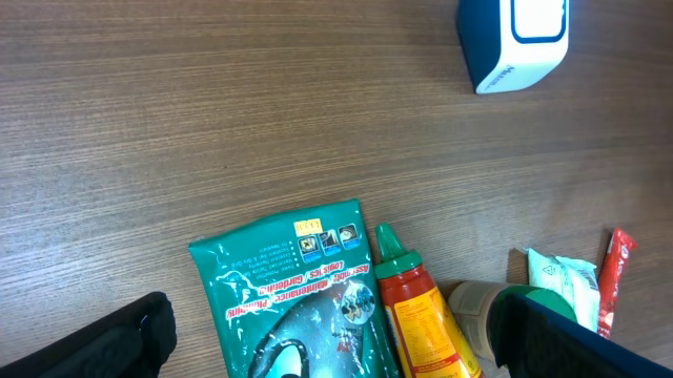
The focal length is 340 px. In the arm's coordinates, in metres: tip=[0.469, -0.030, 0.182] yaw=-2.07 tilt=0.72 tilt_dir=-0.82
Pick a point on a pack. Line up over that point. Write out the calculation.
Pack: at (286, 269)
Spot straight below the gripper: (274, 281)
Gap right in the picture ~ 0.009 m
Gap up in the picture ~ 0.008 m
Picture right, in the arm's axes = (cos(yaw), sin(yaw)) = (cos(-2.07), sin(-2.07)) = (-0.479, -0.878)
Picture up, in the arm's axes = (-sin(yaw), cos(yaw)) = (0.878, -0.479)
Move = gap right * picture right + gap up * picture up = 0.009 * (-0.479, -0.878) + 0.008 * (0.878, -0.479) = (0.003, -0.012) m
Target = tip + move = (0.469, -0.030) + (0.003, -0.012) = (0.472, -0.042) m
Distance to move = sqrt(0.003**2 + (-0.012)**2) = 0.012 m
Lined up before moving (within 0.02 m)? 0.012 < 0.02, so yes
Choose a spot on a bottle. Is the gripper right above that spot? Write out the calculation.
Bottle: at (431, 342)
Spot straight below the gripper: (274, 281)
Gap right in the picture ~ 0.117 m
Gap up in the picture ~ -0.045 m
Picture right, in the arm's axes = (cos(yaw), sin(yaw)) = (cos(-2.07), sin(-2.07)) = (-0.479, -0.878)
Picture up, in the arm's axes = (-sin(yaw), cos(yaw)) = (0.878, -0.479)
Move = gap right * picture right + gap up * picture up = 0.117 * (-0.479, -0.878) + (-0.045) * (0.878, -0.479) = (-0.096, -0.081) m
Target = tip + move = (0.469, -0.030) + (-0.096, -0.081) = (0.373, -0.111) m
Distance to move = sqrt((-0.096)**2 + (-0.081)**2) = 0.126 m
Lined up (within 0.02 m)? 0.126 >= 0.02, so no
